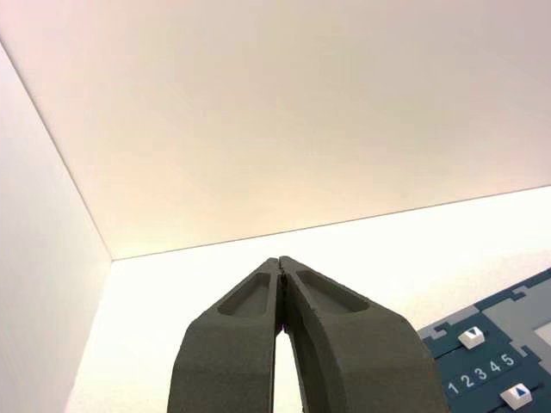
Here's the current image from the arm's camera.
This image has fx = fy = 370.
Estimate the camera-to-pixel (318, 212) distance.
63.7 cm
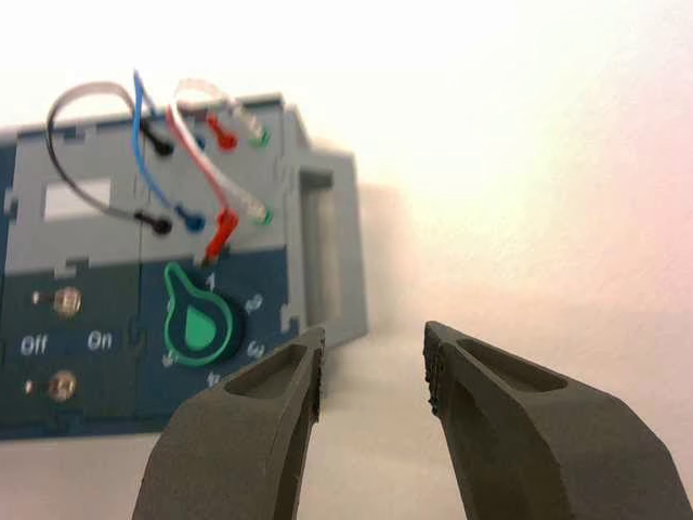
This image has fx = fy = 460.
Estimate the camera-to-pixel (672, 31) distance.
38.8 cm
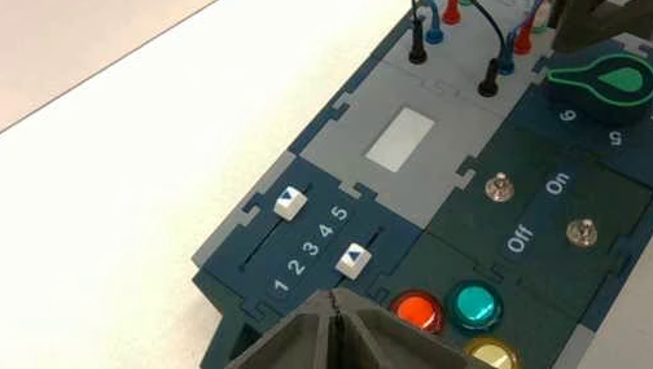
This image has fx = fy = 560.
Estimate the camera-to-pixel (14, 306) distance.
44.3 cm
